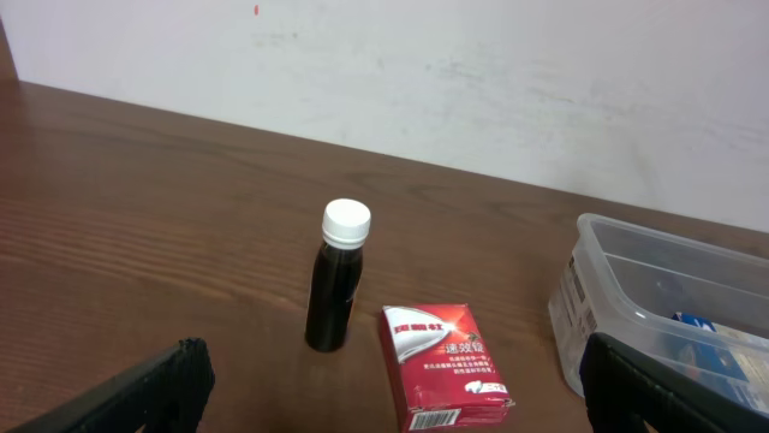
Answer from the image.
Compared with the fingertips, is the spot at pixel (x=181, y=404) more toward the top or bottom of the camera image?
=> Bottom
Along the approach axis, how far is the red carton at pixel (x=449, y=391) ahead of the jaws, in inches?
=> 3.9 inches
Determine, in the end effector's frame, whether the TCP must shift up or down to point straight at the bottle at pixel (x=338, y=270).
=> Down
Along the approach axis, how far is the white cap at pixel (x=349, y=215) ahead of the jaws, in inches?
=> 5.7 inches
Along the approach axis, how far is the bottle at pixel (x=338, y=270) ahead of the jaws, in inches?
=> 5.5 inches
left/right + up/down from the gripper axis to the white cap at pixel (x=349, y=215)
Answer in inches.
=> Left by 0.9 inches and down by 1.3 inches
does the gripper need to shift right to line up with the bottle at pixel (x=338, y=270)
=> No
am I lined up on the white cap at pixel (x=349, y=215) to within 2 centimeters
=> No
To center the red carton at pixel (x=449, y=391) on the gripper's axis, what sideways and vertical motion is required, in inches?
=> Right by 1.6 inches and down by 5.2 inches
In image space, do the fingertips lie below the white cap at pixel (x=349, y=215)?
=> Yes
